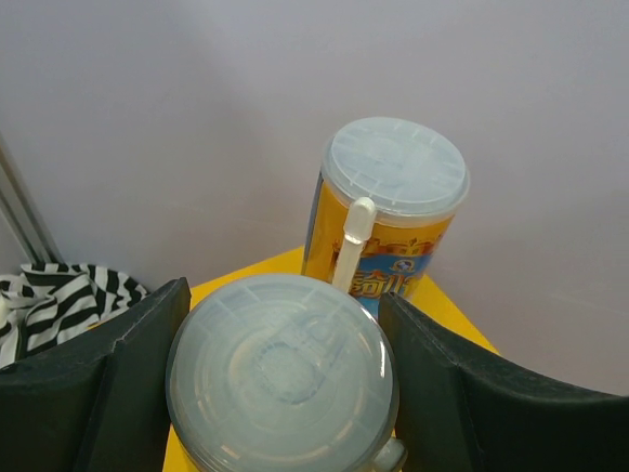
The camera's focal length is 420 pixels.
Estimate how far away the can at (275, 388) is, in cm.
11.5
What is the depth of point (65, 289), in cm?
65.1
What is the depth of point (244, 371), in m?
0.117
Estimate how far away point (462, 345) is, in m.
0.093
